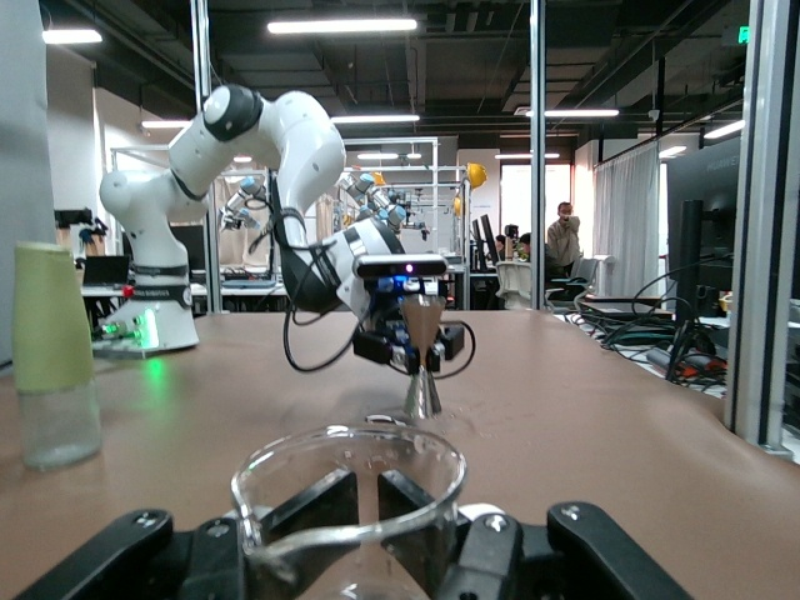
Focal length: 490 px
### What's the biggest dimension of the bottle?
9.3 inches.

